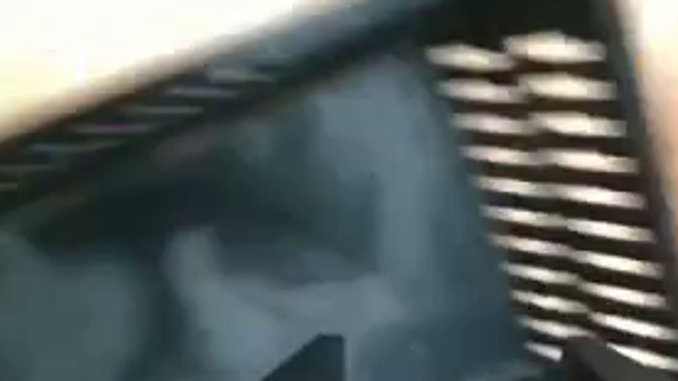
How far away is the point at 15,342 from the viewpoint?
16.4 cm

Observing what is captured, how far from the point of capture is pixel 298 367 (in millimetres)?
101

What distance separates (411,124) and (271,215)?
38mm

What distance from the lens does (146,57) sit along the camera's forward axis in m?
0.165

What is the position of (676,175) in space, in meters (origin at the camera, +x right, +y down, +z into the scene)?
(0.090, -0.004, 0.210)

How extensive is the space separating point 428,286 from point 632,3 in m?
0.086

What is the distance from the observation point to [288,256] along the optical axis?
17.9 cm

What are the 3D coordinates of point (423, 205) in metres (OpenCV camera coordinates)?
(0.020, 0.004, 0.187)

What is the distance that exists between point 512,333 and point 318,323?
0.051 m

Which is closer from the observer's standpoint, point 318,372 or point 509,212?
point 318,372

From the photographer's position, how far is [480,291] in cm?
19.4

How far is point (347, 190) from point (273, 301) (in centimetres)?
3.0

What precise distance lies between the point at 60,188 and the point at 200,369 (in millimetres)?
50

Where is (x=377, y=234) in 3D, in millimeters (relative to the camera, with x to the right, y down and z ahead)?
(9, 11, 185)

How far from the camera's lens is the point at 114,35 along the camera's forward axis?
16.2 centimetres

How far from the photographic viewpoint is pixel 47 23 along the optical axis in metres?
0.158

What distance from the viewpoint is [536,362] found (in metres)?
0.201

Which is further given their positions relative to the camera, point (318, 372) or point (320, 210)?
point (320, 210)

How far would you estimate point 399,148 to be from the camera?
0.603 ft

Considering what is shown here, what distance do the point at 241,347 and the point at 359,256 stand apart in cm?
3.4
